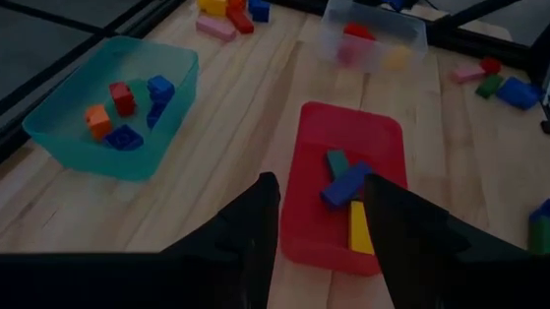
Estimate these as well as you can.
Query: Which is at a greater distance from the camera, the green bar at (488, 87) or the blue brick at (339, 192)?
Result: green bar
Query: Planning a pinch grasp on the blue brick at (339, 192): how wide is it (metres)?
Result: 0.028
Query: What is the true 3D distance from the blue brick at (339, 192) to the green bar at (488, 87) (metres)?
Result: 0.396
